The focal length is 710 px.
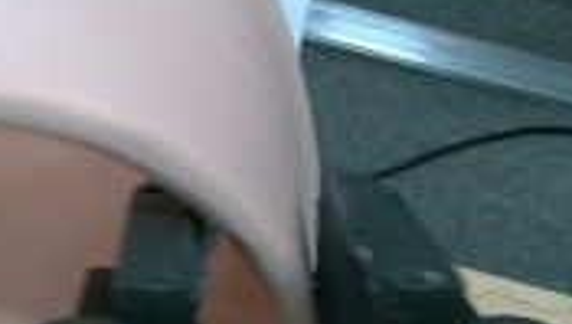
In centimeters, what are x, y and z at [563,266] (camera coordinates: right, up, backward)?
(40.8, -15.7, -110.2)

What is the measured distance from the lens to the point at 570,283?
1093mm

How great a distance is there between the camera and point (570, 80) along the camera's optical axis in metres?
1.27

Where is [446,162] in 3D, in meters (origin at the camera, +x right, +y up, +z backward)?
(0.247, -0.001, -1.155)

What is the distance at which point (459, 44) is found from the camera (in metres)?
1.27

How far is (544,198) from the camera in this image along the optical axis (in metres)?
1.15

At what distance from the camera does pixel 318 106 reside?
3.820ft

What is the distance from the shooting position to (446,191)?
3.707 feet

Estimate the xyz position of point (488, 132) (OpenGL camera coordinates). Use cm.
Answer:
(32.1, 4.6, -119.2)

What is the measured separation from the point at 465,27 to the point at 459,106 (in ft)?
0.54

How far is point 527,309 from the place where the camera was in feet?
1.15

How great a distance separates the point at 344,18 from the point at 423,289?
1209 millimetres

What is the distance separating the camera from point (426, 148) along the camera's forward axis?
45.65 inches

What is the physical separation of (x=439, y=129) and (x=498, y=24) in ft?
0.84

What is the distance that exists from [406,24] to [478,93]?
171 millimetres

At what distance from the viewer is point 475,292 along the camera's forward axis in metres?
0.35
